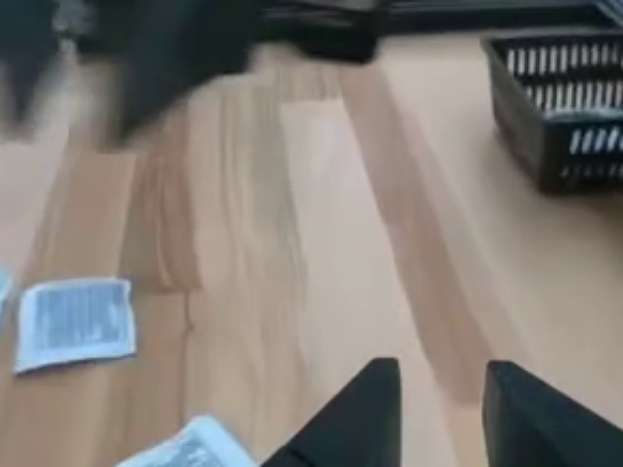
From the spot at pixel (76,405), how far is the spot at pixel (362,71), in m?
0.331
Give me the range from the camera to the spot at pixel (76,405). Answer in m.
0.273
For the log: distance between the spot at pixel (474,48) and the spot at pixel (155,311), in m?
0.357
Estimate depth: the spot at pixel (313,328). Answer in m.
0.301
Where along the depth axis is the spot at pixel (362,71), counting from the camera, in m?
0.515
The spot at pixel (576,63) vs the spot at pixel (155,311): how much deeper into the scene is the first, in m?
0.116
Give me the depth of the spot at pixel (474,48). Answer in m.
0.549
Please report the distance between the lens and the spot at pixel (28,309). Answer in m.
0.313
